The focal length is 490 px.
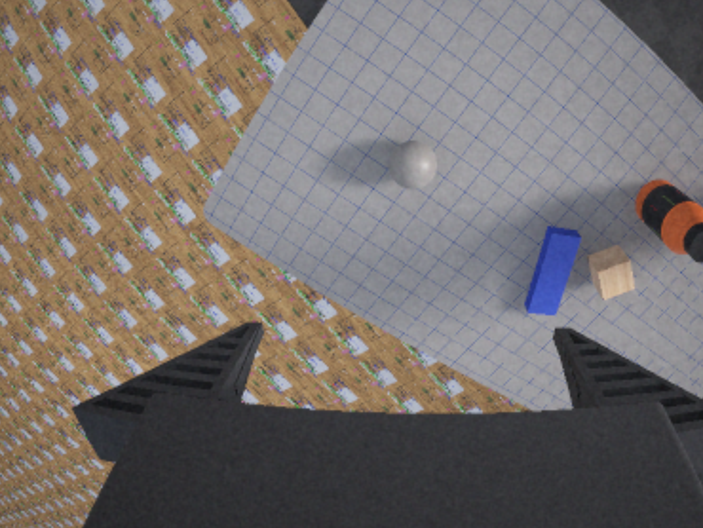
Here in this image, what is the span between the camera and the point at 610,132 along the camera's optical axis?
0.38 m

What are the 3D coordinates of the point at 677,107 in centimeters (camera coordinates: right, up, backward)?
(28.8, 13.5, -35.4)

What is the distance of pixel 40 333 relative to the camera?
1642 millimetres

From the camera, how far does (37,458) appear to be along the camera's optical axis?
212.1cm

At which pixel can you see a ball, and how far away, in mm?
(413,164), 372 mm

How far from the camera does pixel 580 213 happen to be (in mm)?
415

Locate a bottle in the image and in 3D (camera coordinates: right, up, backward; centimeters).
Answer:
(677,221), at (26.0, 2.9, -33.4)

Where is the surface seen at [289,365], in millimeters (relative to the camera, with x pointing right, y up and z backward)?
(-196, -321, -1532)

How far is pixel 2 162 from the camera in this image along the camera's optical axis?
131.4 cm

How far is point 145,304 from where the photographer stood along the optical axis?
4.891 ft

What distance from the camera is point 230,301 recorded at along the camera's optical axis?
1438 millimetres

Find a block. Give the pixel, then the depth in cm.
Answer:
(551,270), 42.8 cm

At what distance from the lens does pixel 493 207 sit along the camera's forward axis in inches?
16.63

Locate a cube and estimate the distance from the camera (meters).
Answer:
(610, 272), 0.404 meters
